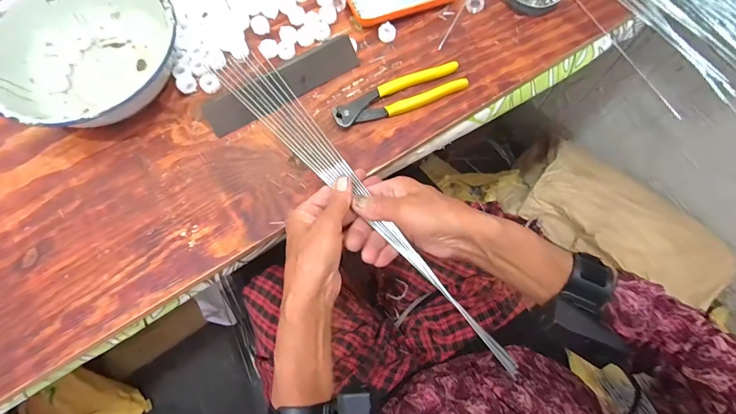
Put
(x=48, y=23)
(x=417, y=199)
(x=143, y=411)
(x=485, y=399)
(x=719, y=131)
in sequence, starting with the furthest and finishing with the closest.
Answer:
(x=143, y=411)
(x=719, y=131)
(x=48, y=23)
(x=485, y=399)
(x=417, y=199)

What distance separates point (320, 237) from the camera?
344 millimetres

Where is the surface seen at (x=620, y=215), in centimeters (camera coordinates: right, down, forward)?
(53.1, 1.9, 78.7)

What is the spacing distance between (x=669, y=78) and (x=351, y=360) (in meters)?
0.82

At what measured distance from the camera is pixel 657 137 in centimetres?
83.6

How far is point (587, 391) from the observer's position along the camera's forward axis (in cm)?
42.1

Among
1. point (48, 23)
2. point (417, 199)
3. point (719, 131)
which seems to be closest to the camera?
point (417, 199)

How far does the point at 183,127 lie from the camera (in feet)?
1.46

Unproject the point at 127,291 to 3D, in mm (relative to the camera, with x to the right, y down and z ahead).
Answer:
(-247, 87, 384)

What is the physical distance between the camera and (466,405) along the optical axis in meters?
0.40

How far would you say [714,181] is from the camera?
0.78 meters

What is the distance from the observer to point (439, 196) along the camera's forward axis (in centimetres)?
34.7

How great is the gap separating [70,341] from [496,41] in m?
0.59

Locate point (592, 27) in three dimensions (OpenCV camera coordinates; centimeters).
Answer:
(29.8, -23.9, 49.6)

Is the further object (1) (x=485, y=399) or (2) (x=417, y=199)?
(1) (x=485, y=399)

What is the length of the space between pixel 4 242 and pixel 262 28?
0.38 metres

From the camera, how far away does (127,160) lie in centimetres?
42.8

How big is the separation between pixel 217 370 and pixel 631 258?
1054 mm

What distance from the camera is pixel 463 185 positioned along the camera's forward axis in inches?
43.11

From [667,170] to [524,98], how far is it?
60.3 cm

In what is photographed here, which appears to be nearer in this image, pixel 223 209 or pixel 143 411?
pixel 223 209

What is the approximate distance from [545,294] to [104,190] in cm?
47.8

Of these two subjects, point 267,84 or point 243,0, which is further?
point 243,0
